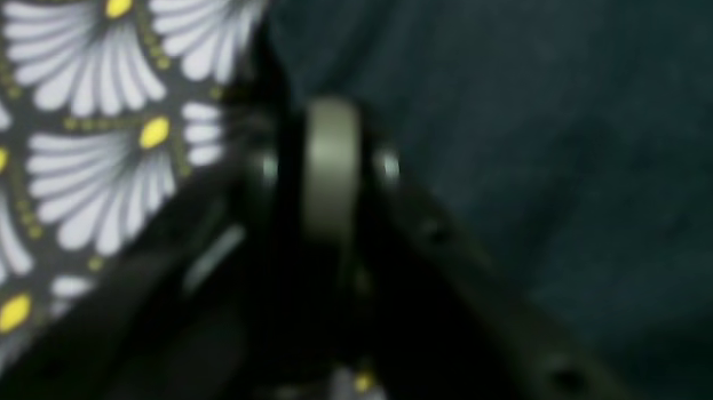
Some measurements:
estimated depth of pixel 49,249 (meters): 0.105
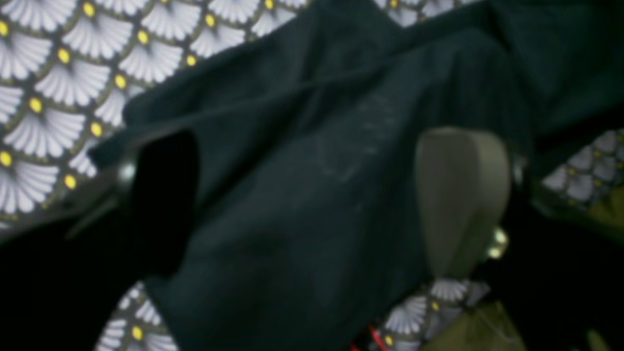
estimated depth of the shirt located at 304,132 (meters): 0.190
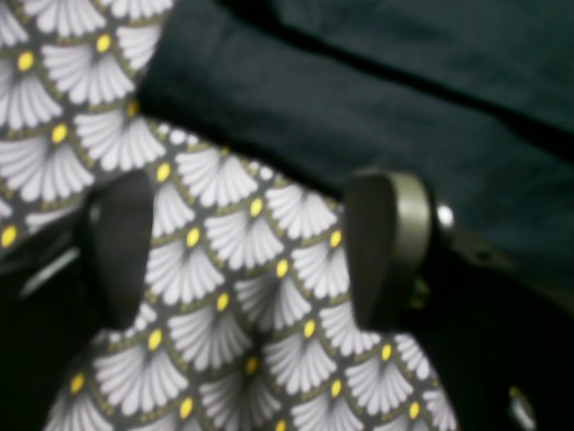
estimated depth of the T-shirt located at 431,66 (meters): 0.207
